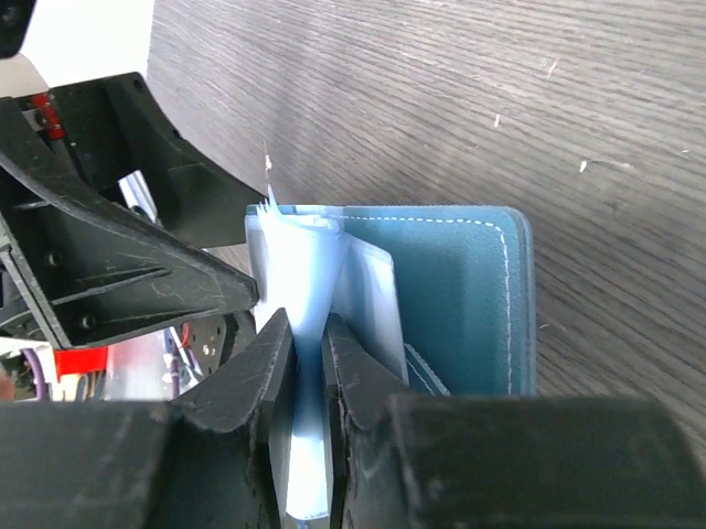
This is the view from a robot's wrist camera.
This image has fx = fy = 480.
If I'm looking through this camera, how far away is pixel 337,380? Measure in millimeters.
Pixel 337,380 sits about 89 millimeters away.
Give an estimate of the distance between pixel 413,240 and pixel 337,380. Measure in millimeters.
Best guess: 62 millimeters.
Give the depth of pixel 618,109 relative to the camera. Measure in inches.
Around 5.3 inches.
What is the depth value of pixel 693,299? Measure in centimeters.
12.4 centimeters, roughly.
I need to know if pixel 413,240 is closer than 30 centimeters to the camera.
yep
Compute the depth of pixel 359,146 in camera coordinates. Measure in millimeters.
The depth is 224 millimeters.
